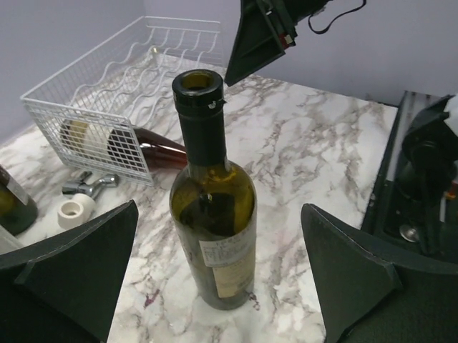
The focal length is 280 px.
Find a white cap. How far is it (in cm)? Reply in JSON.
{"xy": [74, 212], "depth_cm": 42.2}
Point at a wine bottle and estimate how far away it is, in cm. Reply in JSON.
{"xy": [212, 193], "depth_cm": 20.7}
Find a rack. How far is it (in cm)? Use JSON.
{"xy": [113, 91], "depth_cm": 70.0}
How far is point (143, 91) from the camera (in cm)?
71.8
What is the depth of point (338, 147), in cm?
54.1
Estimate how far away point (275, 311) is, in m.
0.345
